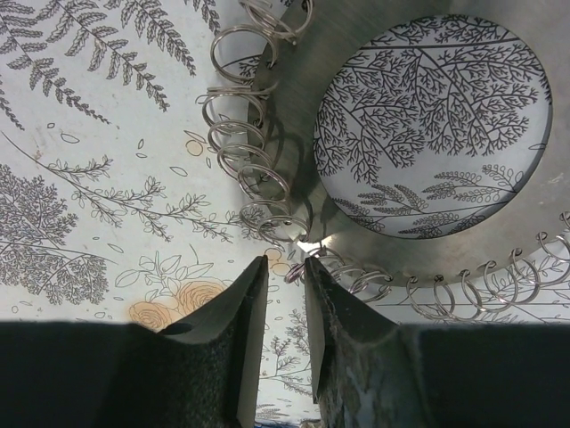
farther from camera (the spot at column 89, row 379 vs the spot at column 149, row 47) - the spot at column 149, row 47
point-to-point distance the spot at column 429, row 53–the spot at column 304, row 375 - 19 cm
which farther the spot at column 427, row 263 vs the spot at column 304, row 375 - the spot at column 304, row 375
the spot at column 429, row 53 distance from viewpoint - 12 cm
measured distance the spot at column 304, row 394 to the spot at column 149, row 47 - 21 cm
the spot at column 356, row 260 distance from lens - 17 cm
